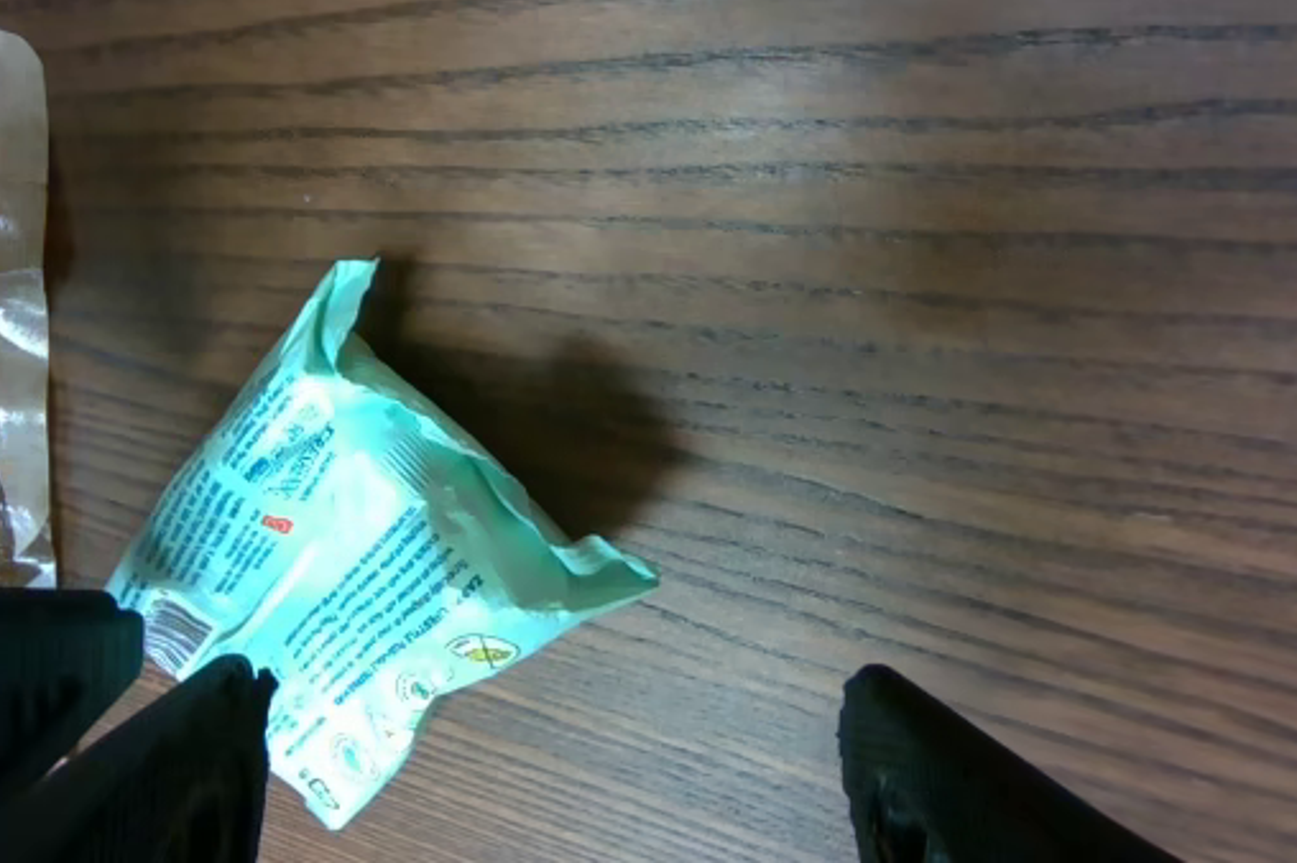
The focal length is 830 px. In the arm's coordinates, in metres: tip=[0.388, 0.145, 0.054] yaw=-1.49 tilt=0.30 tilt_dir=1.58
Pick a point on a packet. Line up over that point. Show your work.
Packet: at (351, 555)
Where the gripper would land: (673, 467)
Error right in the picture ≈ -0.050 m
Error up in the picture ≈ -0.012 m
Picture right, in the arm's axes = (cos(yaw), sin(yaw)) = (cos(-1.49), sin(-1.49)) = (0.081, -0.997)
Picture up, in the arm's axes = (-sin(yaw), cos(yaw)) = (0.997, 0.081)
Move = error right × picture right + error up × picture up = -0.050 × (0.081, -0.997) + (-0.012) × (0.997, 0.081) = (-0.016, 0.049) m
New position = tip + move = (0.388, 0.145) + (-0.016, 0.049) = (0.372, 0.194) m
Length of the move = √((-0.016)² + 0.049²) = 0.052 m
Lined up before moving (within 0.02 m)? 0.052 ≥ 0.02, so no
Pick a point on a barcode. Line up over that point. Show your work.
Barcode: at (174, 629)
Where the gripper would land: (673, 467)
Error right in the picture ≈ -0.105 m
Error up in the picture ≈ -0.050 m
Picture right, in the arm's axes = (cos(yaw), sin(yaw)) = (cos(-1.49), sin(-1.49)) = (0.081, -0.997)
Picture up, in the arm's axes = (-sin(yaw), cos(yaw)) = (0.997, 0.081)
Move = error right × picture right + error up × picture up = -0.105 × (0.081, -0.997) + (-0.050) × (0.997, 0.081) = (-0.058, 0.101) m
New position = tip + move = (0.388, 0.145) + (-0.058, 0.101) = (0.330, 0.246) m
Length of the move = √((-0.058)² + 0.101²) = 0.116 m
Lined up before moving (within 0.02 m)? 0.116 ≥ 0.02, so no
